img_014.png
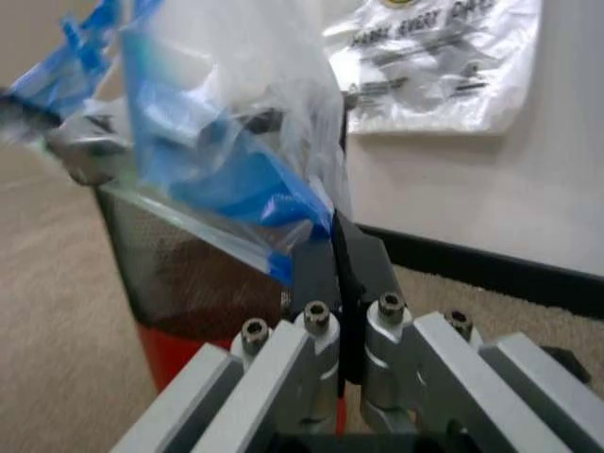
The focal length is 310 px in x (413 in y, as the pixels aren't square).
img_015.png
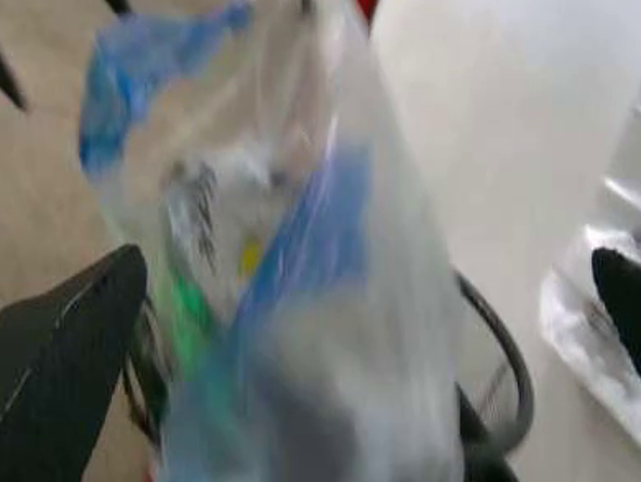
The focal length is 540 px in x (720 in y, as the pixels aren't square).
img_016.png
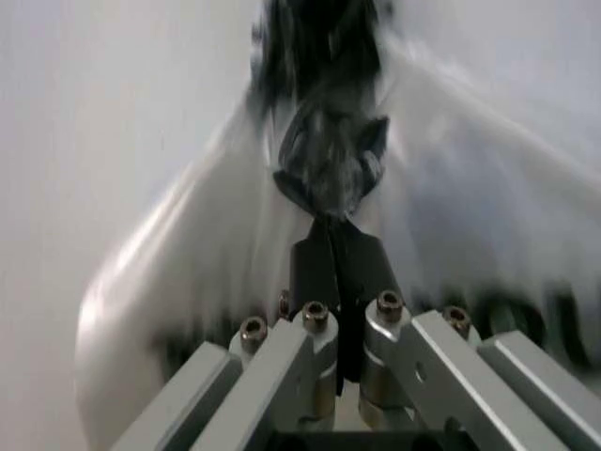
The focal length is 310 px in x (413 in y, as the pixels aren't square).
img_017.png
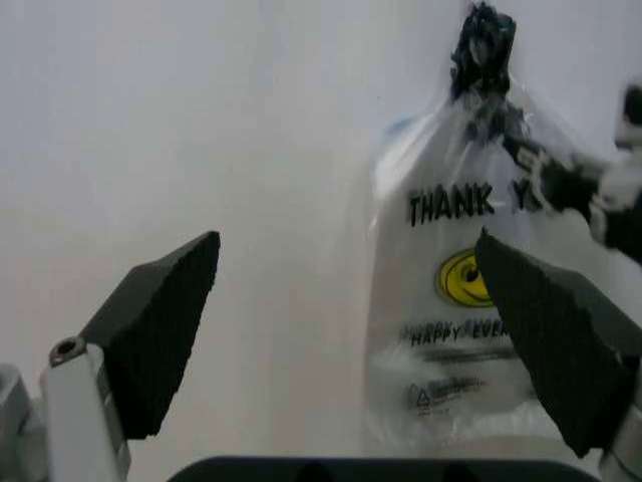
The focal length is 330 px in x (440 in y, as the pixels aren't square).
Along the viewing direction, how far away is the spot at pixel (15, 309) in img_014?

622 mm

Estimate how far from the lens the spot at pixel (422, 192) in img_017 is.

441 mm

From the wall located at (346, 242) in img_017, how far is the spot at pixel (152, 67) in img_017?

313 mm

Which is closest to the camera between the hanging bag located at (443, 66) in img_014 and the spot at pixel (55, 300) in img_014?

The hanging bag located at (443, 66) in img_014

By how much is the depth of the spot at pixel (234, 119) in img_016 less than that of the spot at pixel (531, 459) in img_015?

435 mm

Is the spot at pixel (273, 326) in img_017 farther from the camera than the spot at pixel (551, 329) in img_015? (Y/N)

N

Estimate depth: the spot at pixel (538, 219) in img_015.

666 mm

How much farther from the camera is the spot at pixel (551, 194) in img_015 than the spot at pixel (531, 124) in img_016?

502 mm

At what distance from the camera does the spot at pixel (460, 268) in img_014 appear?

517 mm

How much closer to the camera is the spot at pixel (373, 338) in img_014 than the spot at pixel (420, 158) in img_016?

74 mm

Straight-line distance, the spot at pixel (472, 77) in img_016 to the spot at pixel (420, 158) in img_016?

48 mm

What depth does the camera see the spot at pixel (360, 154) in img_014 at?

595 mm

